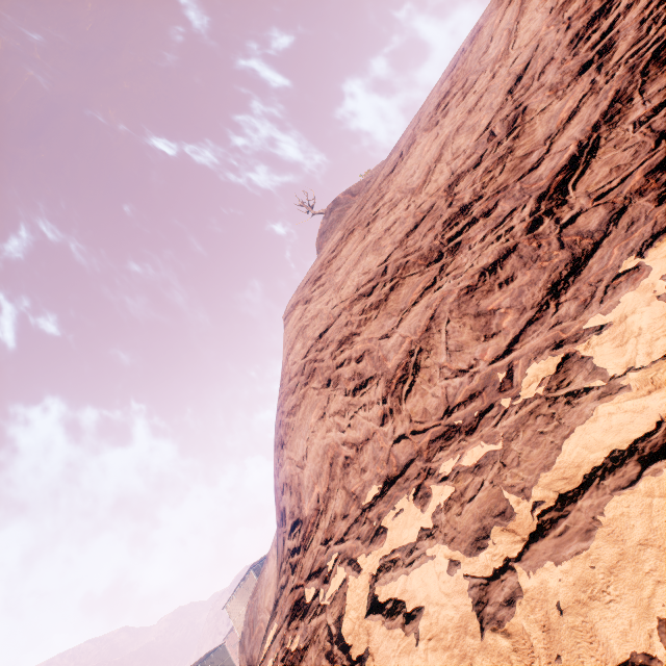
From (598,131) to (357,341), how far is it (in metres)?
4.33

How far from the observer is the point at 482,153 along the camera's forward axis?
599 cm

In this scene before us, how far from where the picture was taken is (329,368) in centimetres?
678

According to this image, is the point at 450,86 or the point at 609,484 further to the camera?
the point at 450,86

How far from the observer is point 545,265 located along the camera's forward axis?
3.31 meters

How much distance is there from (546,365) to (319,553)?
12.7ft

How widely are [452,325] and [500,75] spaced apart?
5925 millimetres

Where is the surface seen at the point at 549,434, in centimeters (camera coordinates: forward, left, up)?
(211, -138, -64)

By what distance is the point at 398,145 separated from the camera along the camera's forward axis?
11445 millimetres

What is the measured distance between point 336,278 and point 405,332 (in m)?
4.74

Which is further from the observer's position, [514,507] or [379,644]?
[379,644]

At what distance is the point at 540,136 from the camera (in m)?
4.67

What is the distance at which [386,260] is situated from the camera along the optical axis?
7.28 meters

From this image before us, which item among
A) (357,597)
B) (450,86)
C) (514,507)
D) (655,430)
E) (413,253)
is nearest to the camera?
(655,430)

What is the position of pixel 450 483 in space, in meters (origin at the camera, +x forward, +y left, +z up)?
(2.78, -0.98, -1.26)

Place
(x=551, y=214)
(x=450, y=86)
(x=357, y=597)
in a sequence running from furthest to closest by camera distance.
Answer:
(x=450, y=86)
(x=551, y=214)
(x=357, y=597)

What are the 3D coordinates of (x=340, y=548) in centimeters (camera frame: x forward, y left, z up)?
(400, -9, -260)

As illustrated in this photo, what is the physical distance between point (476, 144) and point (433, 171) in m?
1.30

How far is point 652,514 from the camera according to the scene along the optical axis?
4.10 ft

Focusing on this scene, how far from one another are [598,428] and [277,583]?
23.3ft

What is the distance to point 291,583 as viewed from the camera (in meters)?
5.16

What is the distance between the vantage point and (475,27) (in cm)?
944
